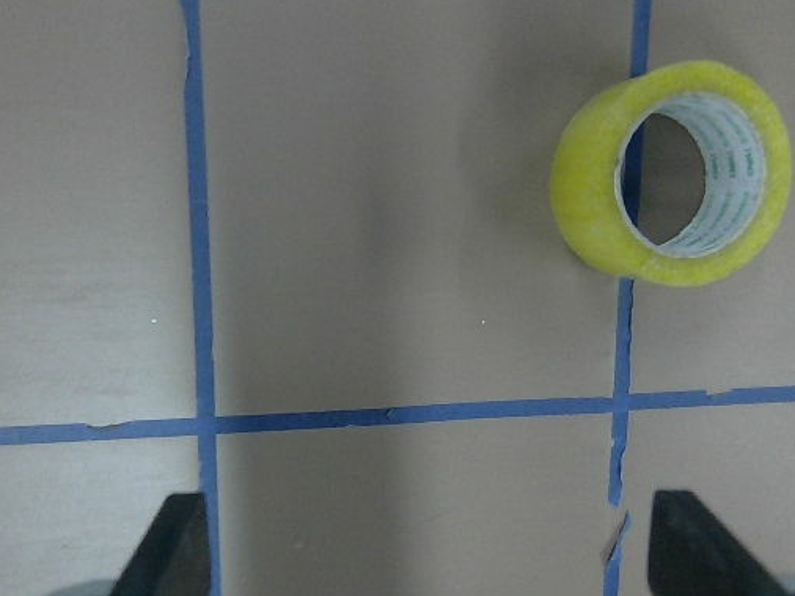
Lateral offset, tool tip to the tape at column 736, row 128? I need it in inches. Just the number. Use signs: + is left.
-6.4

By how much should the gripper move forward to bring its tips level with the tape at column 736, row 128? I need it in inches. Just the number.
9.1

